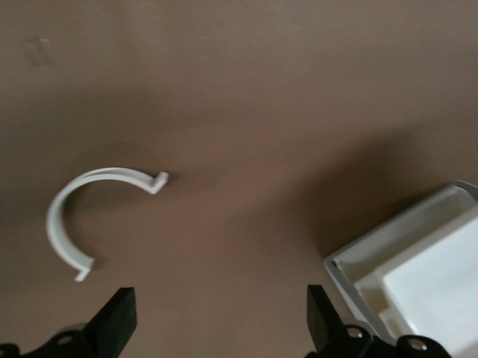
> What lateral correction lines the TCP up with the white curved clip at pixel (56, 222)?
Left by 232mm
> would 90mm of forward travel leave the gripper short of the white curved clip at pixel (56, 222)
Yes
